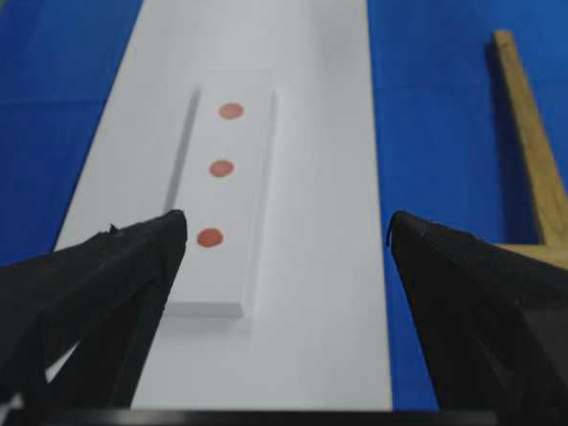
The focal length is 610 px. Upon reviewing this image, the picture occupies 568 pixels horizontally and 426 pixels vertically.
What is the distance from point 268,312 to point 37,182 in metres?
0.216

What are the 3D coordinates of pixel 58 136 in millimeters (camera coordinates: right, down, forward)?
(-183, -62, 495)

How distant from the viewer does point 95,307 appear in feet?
0.362

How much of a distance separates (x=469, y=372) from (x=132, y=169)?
0.373 m

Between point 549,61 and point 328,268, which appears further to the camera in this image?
point 549,61

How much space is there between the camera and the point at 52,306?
95mm

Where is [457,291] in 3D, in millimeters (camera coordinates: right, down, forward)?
(33, 15, 115)

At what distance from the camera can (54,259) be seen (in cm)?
11.8

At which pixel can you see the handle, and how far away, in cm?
(532, 139), 43.1 cm

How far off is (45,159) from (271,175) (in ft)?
0.593

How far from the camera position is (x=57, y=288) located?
102 millimetres

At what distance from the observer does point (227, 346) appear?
0.359 meters

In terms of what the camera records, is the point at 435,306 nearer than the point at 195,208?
Yes

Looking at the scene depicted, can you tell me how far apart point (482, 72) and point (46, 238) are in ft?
1.201

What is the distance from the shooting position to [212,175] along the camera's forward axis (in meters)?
0.426

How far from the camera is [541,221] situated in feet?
1.232

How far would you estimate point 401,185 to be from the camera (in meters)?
0.434

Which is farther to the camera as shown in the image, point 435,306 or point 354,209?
point 354,209
